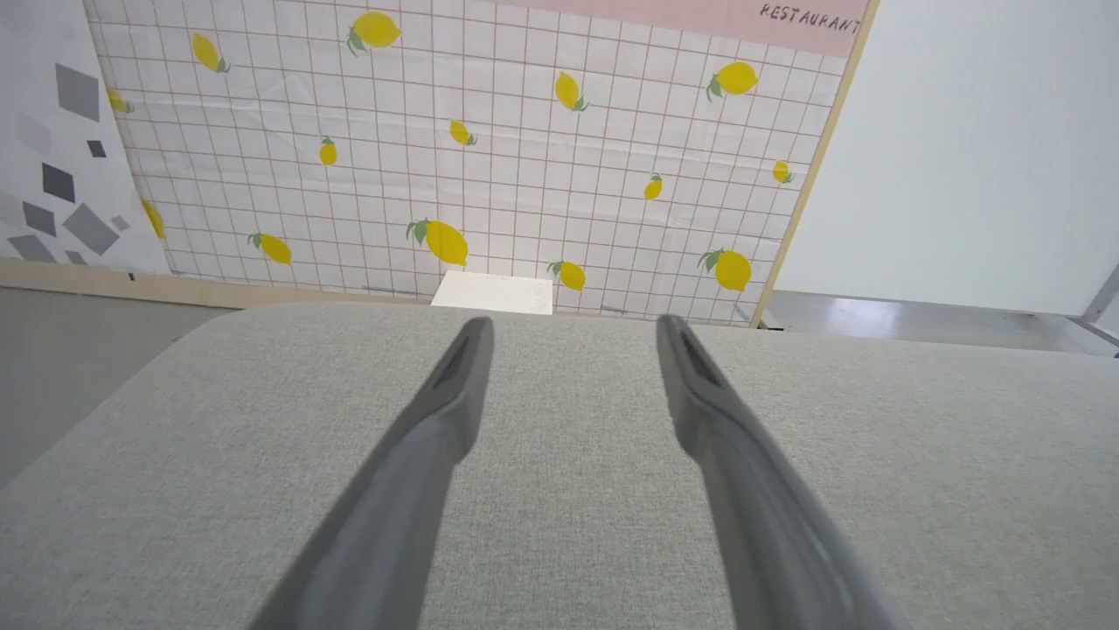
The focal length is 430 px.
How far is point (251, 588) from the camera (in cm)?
17.1
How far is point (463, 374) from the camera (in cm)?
9.3
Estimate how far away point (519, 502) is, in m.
0.214
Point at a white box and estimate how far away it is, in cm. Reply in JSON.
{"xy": [494, 292], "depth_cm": 83.6}
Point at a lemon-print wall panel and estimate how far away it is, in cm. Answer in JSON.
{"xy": [489, 157], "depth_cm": 77.8}
